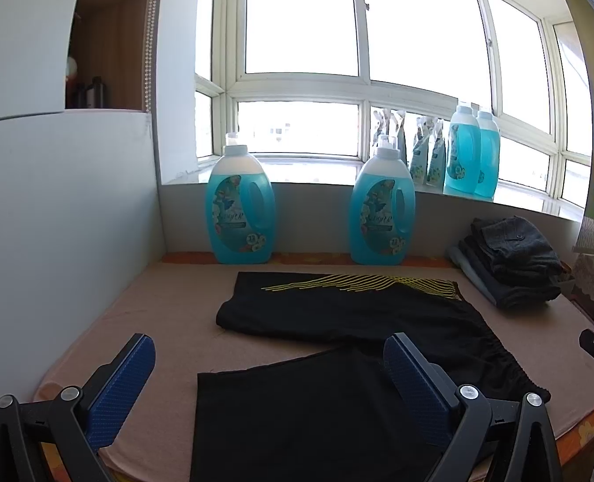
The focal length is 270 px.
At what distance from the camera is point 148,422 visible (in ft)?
0.724

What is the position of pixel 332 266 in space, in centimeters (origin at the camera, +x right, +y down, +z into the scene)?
(8.1, 5.8, 62.6)

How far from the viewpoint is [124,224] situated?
49.9 centimetres

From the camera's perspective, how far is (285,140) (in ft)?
4.426

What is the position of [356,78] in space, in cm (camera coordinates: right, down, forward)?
(31.5, -81.9, 118.7)

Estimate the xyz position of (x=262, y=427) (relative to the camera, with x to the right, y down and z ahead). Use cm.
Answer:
(-3.2, 19.6, 23.8)

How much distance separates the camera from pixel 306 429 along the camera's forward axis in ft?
0.787

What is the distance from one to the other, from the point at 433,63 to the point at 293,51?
0.796 metres

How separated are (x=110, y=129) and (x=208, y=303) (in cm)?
39.9

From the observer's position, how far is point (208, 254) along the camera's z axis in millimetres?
687

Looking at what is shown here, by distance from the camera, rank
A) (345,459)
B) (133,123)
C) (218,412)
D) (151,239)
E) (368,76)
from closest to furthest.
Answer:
(345,459) → (218,412) → (133,123) → (151,239) → (368,76)

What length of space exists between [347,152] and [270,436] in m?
1.365

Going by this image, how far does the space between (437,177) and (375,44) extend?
93.0 centimetres

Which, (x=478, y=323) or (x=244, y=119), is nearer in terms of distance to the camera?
(x=478, y=323)

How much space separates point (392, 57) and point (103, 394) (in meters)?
1.639

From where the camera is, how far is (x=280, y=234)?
27.34 inches

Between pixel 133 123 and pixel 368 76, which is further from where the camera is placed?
pixel 368 76

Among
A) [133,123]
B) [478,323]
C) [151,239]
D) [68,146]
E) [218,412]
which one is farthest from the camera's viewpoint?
[151,239]

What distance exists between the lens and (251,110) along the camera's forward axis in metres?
1.277

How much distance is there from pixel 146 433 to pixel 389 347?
275 mm

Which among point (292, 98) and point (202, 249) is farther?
point (292, 98)

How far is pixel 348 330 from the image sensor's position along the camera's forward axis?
0.376m

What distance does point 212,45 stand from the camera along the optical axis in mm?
1057
